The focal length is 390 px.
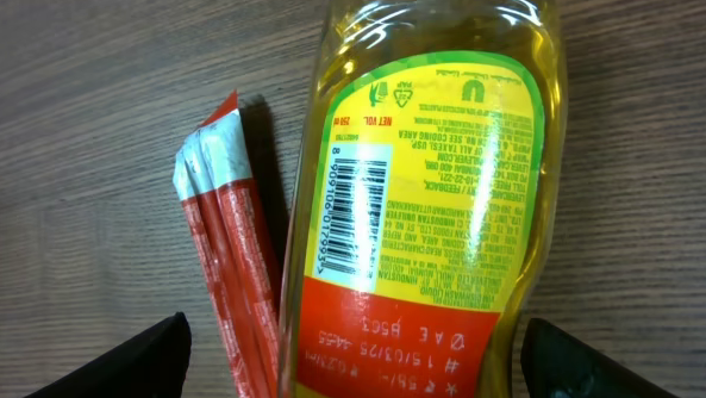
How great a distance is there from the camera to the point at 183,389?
5.95 inches

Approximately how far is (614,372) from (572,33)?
97 millimetres

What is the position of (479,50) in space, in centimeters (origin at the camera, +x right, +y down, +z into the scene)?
(2.7, -3.2, 8.3)

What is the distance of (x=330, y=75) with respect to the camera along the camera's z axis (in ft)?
0.317

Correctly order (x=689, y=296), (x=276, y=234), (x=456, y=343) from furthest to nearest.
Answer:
(x=276, y=234) > (x=689, y=296) > (x=456, y=343)

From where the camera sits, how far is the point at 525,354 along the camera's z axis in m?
0.093

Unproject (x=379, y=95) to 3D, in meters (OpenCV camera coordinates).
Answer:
(0.006, -0.023, 0.085)

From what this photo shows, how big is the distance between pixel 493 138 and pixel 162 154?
13.6 centimetres

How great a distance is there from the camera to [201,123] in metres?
0.144

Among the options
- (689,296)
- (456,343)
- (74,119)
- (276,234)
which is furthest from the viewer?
(74,119)

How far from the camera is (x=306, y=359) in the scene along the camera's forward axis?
0.295ft

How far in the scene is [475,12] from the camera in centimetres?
8.7

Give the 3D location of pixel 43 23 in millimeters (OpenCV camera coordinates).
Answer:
(-153, -87, 189)

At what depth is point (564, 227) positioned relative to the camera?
4.46 inches

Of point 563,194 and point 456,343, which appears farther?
point 563,194

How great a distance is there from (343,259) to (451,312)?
0.026m

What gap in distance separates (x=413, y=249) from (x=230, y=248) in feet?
0.251

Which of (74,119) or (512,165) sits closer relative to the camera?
(512,165)

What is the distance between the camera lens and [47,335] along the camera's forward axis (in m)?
0.176

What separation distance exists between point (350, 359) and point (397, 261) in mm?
24

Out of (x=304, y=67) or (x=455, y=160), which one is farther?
(x=304, y=67)

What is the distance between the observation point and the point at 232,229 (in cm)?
13.2

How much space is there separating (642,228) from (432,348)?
0.243 feet
